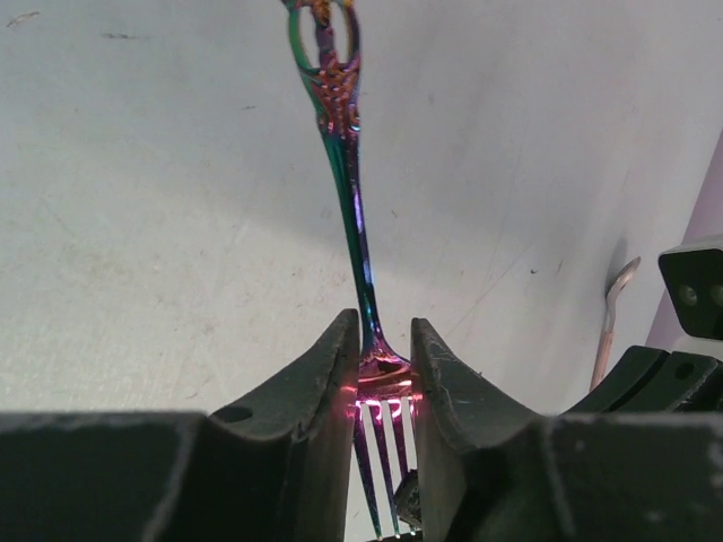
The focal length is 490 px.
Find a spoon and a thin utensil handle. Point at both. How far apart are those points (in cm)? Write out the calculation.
Spoon: pixel (627, 271), depth ~ 55.6 cm
Thin utensil handle: pixel (607, 332), depth ~ 58.4 cm
Gap in the image plane ~ 7.4 cm
Depth gap = 58.4 - 55.6 = 2.8 cm
Total distance = sqrt(gap in the image plane**2 + depth gap**2) = sqrt(7.4**2 + 2.8**2) = 7.9 cm
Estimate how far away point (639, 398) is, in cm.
18.0
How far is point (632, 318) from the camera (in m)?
0.64
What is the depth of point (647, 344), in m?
0.71
